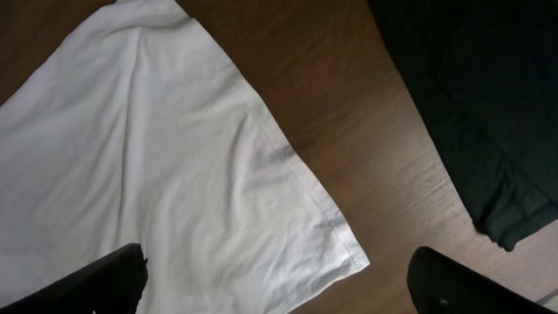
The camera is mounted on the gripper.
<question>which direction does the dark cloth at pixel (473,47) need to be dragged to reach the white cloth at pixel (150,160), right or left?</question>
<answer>Left</answer>
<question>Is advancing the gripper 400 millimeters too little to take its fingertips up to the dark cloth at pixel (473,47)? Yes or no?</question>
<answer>No</answer>
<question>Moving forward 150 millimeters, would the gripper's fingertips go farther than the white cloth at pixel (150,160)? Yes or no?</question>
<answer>No</answer>
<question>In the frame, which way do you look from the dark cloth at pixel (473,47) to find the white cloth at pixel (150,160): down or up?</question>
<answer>Down</answer>
